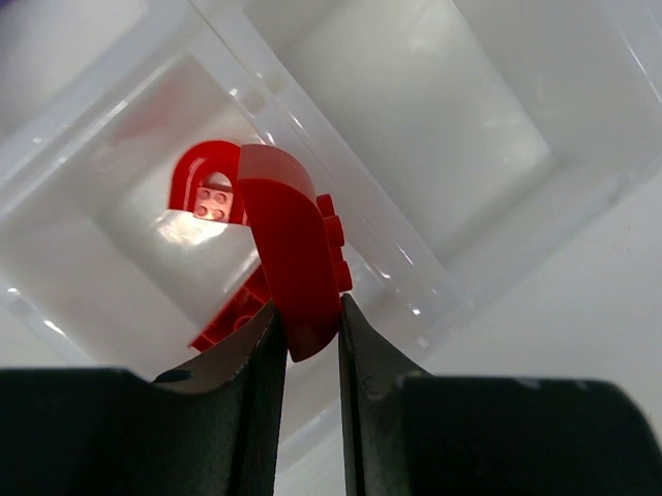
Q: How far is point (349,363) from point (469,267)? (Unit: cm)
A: Somewhere around 14.5 cm.
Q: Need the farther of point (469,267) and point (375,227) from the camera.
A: The farther one is point (469,267).
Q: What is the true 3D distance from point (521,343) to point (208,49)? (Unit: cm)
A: It comes to 23.7 cm.
